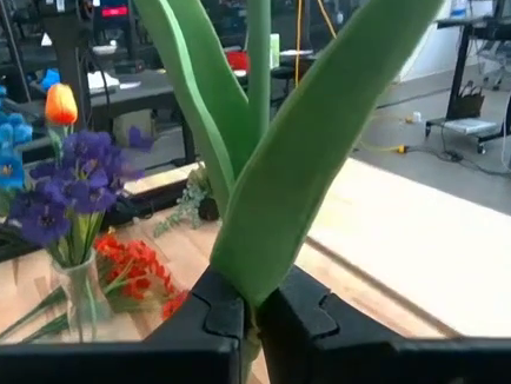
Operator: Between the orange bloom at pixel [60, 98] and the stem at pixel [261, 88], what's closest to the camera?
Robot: The stem.
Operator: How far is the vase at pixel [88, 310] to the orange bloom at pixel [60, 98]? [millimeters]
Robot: 236 mm.
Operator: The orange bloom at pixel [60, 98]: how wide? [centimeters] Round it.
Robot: 3 cm.
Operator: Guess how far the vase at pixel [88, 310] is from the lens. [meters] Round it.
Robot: 0.42 m.
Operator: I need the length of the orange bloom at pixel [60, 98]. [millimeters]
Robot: 46 mm.
